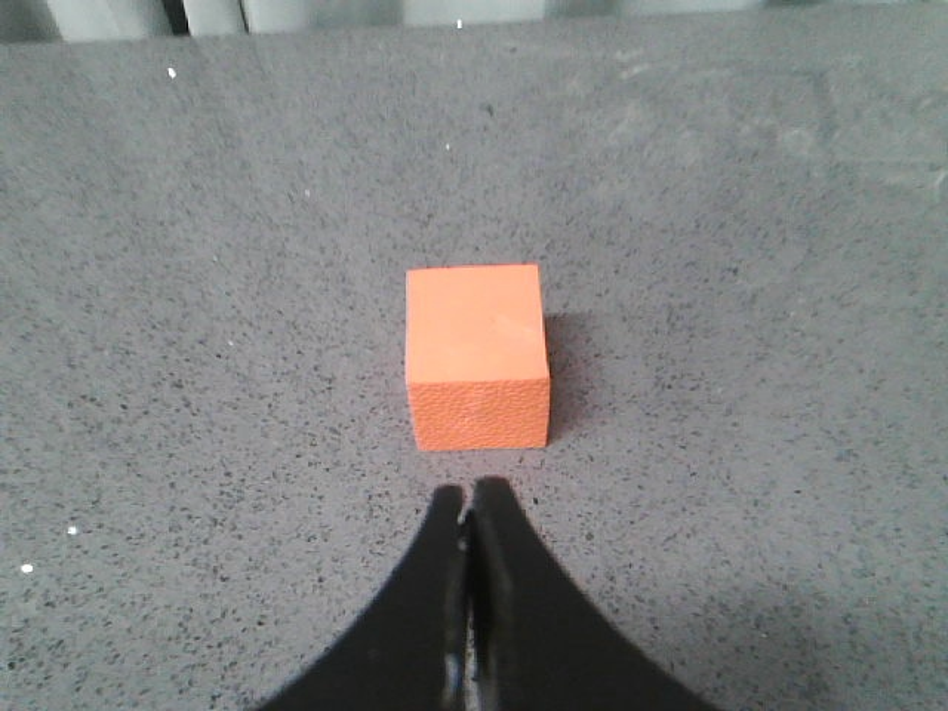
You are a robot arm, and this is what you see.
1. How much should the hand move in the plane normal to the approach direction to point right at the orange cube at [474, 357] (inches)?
0.1 inches to the left and 1.6 inches down
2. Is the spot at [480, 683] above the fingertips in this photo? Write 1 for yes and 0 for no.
0
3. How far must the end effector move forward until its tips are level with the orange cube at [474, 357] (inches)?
7.0 inches
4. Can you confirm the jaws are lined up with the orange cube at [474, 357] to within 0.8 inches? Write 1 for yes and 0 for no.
0
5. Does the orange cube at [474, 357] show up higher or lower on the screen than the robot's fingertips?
higher
